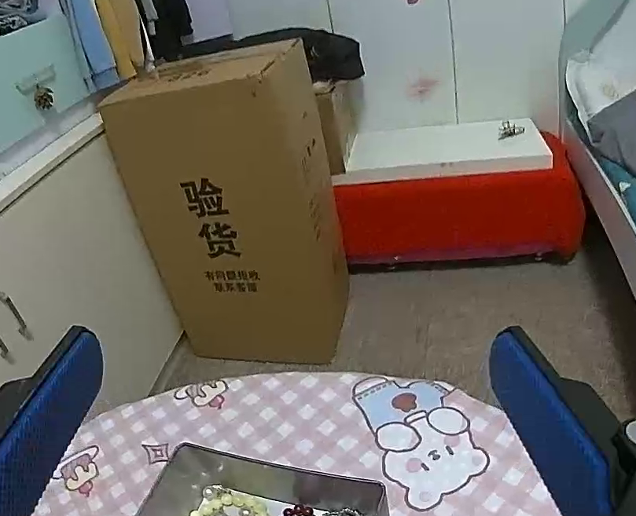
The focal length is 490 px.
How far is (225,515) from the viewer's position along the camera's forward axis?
31.7 cm

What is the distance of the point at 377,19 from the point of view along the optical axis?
1428 millimetres

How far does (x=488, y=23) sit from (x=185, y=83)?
1.003 m

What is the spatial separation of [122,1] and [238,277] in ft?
2.649

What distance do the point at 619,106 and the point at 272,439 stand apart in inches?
51.83

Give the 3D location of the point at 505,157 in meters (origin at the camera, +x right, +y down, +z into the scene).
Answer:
(0.555, -0.283, 1.332)

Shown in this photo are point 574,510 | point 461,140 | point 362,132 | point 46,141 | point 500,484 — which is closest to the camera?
point 574,510

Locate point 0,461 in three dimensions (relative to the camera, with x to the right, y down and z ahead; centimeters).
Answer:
(-5.2, 3.6, 6.4)

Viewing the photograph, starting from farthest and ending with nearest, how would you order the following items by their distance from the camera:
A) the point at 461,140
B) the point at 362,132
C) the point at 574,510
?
the point at 362,132
the point at 461,140
the point at 574,510

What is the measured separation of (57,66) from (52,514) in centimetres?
104.4

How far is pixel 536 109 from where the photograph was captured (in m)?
1.500

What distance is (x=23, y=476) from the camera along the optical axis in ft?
0.229

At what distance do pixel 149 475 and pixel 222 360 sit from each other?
110.5 centimetres

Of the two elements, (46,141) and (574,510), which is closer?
(574,510)

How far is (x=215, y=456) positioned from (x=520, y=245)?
133.6cm

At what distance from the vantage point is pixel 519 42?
137.7 centimetres

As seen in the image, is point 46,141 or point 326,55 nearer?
point 46,141

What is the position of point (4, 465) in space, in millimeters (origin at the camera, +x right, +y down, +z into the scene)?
(-51, 37, 64)

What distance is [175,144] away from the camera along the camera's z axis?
102.1cm

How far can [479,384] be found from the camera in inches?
47.22

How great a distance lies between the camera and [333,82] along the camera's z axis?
1.357m

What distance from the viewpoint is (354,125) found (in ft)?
5.472
